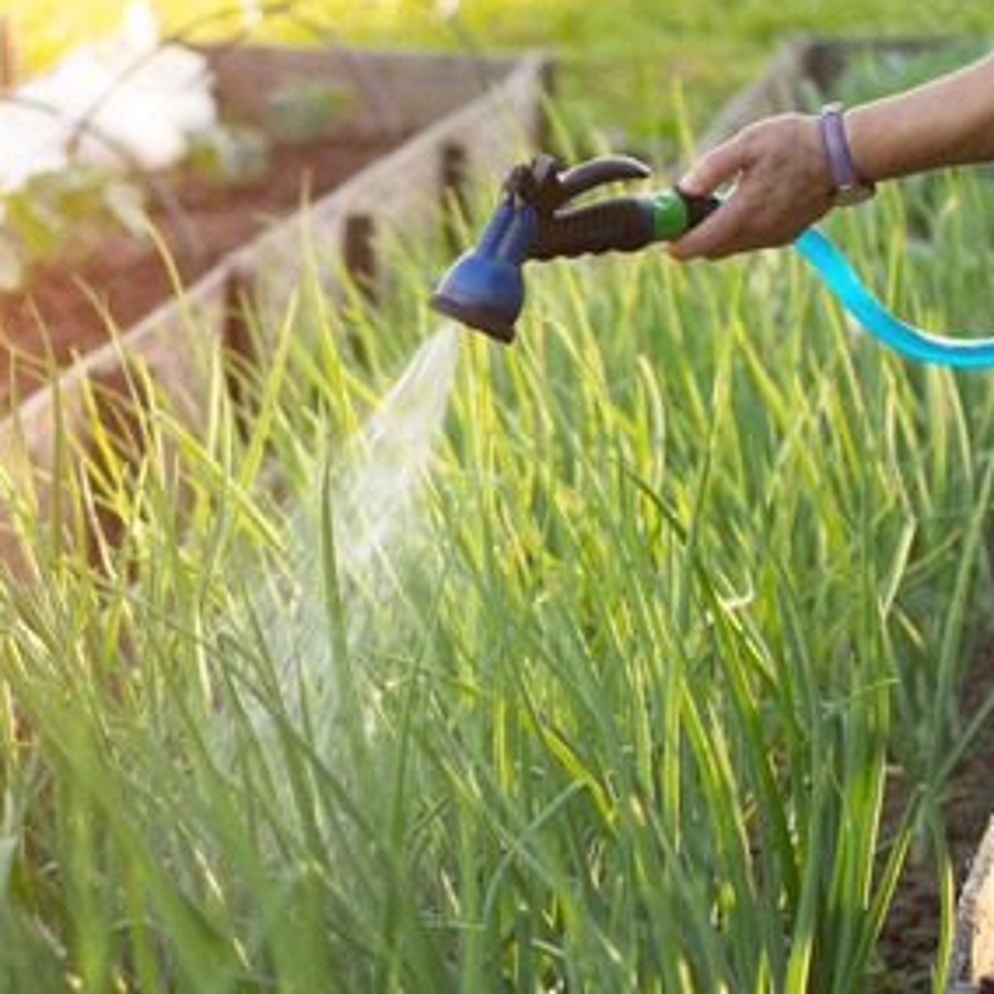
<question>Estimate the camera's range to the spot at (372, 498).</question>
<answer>It's roughly 2.45 m from the lens.</answer>
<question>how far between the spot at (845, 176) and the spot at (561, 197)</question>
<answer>0.20 m or so.</answer>
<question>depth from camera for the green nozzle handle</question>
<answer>Its depth is about 2.15 m.</answer>
